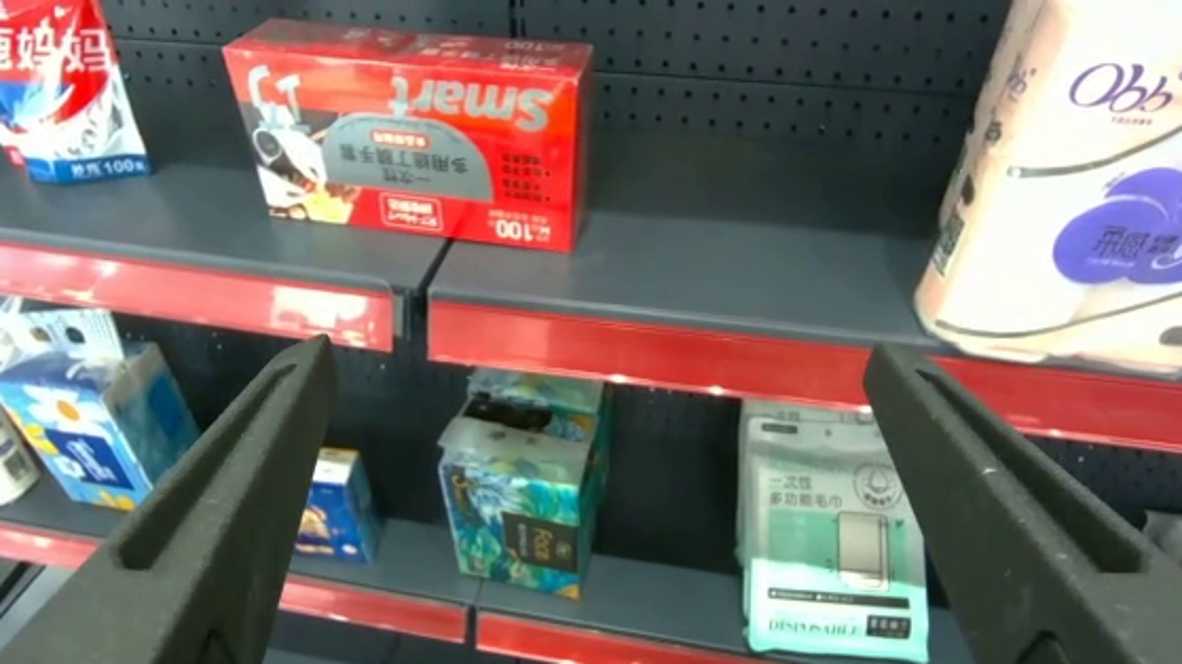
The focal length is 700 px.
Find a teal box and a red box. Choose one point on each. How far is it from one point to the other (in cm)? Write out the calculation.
Teal box: pixel (100, 415), depth ≈ 65.9 cm
Red box: pixel (419, 127), depth ≈ 44.9 cm
Difference in the image plane ≈ 39.4 cm
Depth difference = 65.9 − 44.9 = 21.0 cm
Total distance = √(difference in the image plane² + depth difference²) = √(39.4² + 21.0²) = 44.6 cm
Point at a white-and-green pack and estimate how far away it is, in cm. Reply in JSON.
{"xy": [829, 531], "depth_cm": 69.0}
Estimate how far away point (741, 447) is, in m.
0.738
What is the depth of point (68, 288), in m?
0.488
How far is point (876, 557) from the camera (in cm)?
68.7
